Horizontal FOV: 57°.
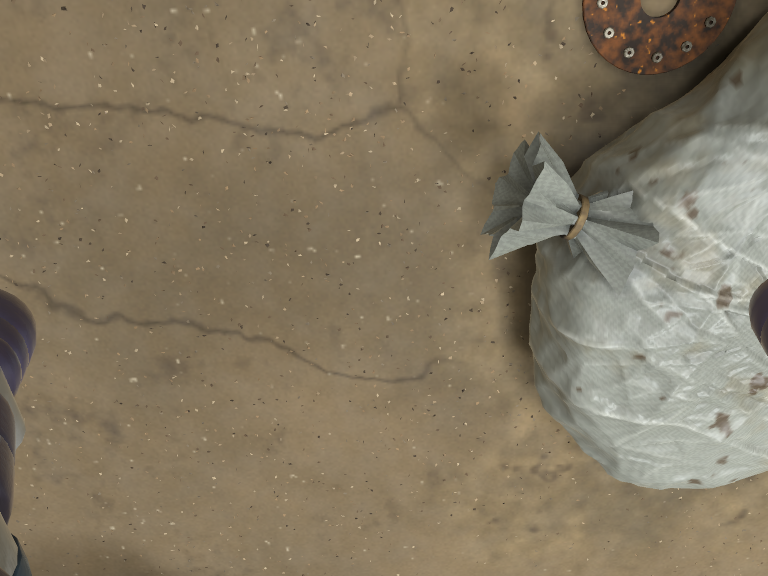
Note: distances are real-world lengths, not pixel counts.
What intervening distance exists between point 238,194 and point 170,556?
0.54 metres

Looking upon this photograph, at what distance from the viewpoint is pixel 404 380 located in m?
0.82

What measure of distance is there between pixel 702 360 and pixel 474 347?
261 millimetres

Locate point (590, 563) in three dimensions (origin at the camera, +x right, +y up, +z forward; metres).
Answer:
(0.285, -0.380, 0.971)

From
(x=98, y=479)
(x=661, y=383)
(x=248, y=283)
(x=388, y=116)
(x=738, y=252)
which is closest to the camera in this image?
(x=738, y=252)

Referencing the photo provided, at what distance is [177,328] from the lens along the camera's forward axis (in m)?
0.78

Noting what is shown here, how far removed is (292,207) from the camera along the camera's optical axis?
2.353ft

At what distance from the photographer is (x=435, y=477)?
893 millimetres

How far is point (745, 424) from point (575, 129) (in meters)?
0.32

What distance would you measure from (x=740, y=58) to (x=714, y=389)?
282mm

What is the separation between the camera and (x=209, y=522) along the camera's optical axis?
925 mm

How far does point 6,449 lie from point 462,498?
865 millimetres

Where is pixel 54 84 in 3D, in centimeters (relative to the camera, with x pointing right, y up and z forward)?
(-30.6, 18.9, 65.6)

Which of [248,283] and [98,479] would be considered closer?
[248,283]

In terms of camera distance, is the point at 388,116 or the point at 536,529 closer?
the point at 388,116

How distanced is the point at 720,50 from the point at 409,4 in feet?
0.95

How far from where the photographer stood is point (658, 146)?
1.904 feet

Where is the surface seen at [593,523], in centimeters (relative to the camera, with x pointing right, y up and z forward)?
(27.8, -31.2, 93.5)

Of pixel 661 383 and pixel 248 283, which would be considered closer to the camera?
pixel 661 383

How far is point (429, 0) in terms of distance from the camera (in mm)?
626

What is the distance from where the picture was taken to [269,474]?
0.89m

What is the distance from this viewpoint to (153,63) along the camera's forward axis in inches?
25.53

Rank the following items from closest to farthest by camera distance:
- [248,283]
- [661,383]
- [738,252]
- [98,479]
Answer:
[738,252], [661,383], [248,283], [98,479]
